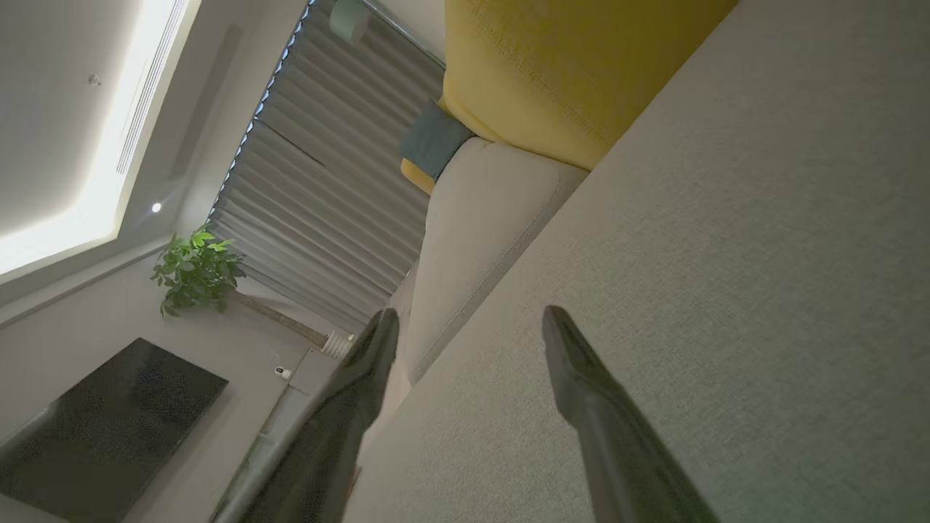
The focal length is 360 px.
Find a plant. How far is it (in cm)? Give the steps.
Position in the image: (197, 272)
Endpoints: (187, 236), (209, 307)
Size in the image = √((209 - 187)² + (307 - 236)²) = 74 px
Actual size ≈ 67.4 cm
Distance from the camera = focal length · actual size / size in the image = 360 · 67.4 / 74 = 327.9 cm
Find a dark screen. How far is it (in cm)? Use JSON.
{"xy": [110, 421], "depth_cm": 208.3}
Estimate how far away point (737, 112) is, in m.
0.252
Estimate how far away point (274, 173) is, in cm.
363.4
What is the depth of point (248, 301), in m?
3.473
